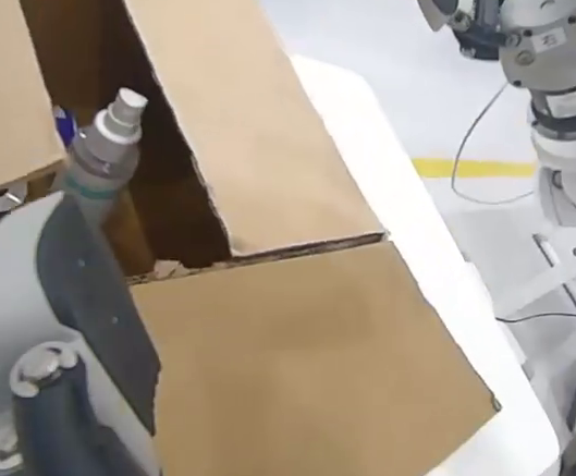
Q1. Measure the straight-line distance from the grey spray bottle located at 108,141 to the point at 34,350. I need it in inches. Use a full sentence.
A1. The vector from the grey spray bottle located at 108,141 to the point at 34,350 has a length of 9.2 inches.

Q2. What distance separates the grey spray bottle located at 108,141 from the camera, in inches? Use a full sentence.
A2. From the viewpoint of this photo, the grey spray bottle located at 108,141 is 11.8 inches away.

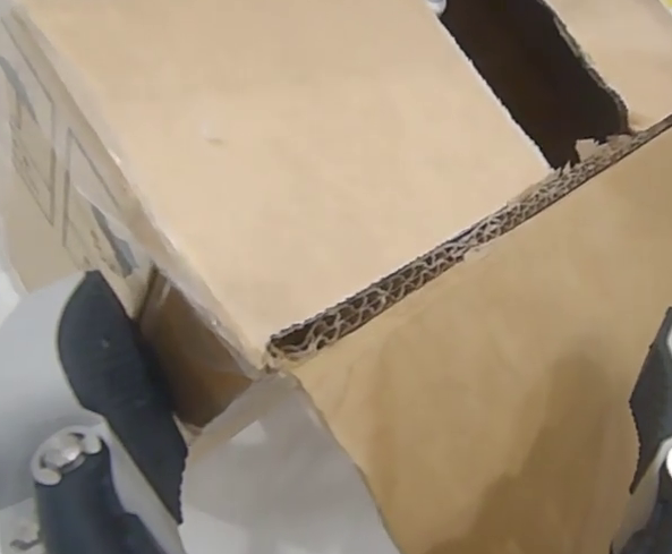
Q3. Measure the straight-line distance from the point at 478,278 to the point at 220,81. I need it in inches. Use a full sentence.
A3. The vector from the point at 478,278 to the point at 220,81 has a length of 2.7 inches.

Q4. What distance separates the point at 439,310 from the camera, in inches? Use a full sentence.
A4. From the viewpoint of this photo, the point at 439,310 is 4.2 inches away.

